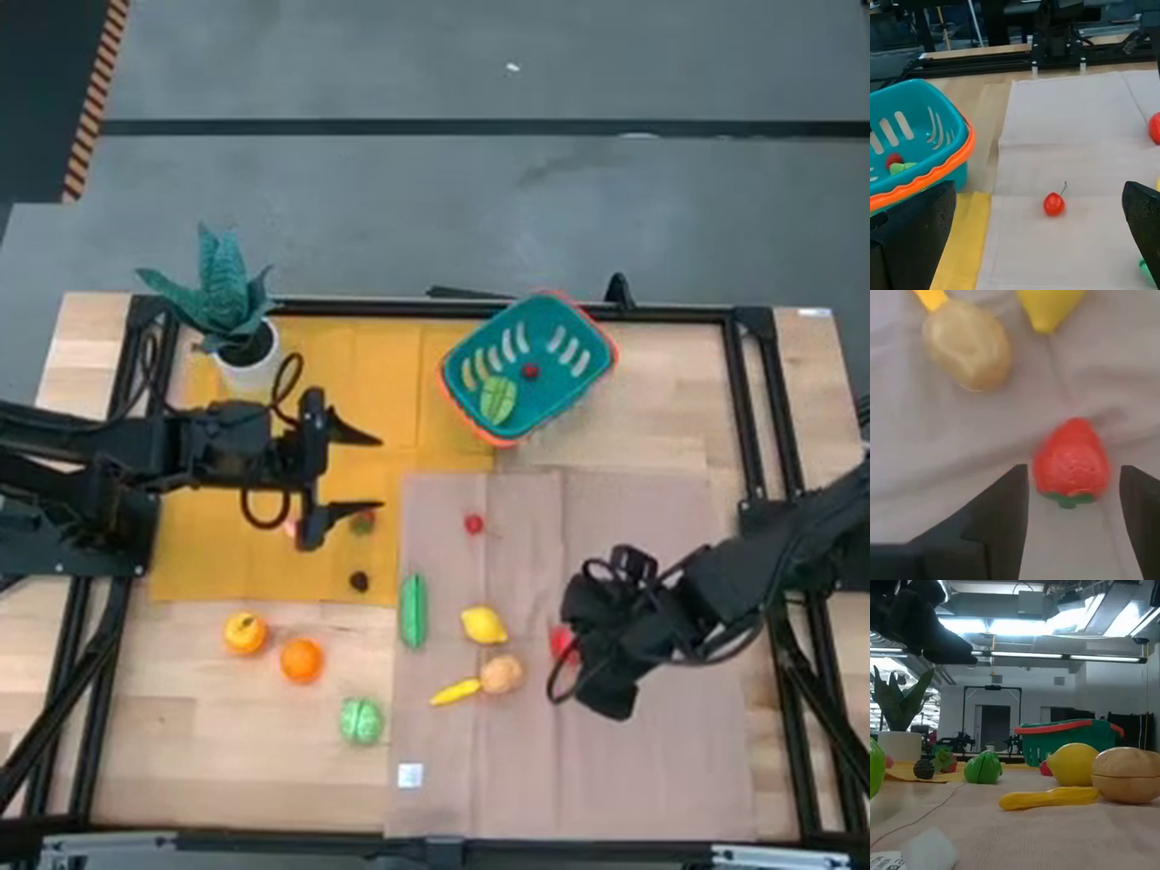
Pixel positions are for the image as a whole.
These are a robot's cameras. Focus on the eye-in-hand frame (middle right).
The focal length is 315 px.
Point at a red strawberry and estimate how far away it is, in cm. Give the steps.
Location: (1071, 463)
Edges: (1057, 426), (1081, 502)
Span in pixels = sqrt((1081 - 1057)**2 + (502 - 426)**2) = 80 px
Physical span ~ 4.4 cm
Distance from the camera = focal length * physical span / span in pixels = 315 * 4.4 / 80 = 17.3 cm
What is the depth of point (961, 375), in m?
0.180
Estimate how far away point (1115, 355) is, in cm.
19.9
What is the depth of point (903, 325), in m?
0.213
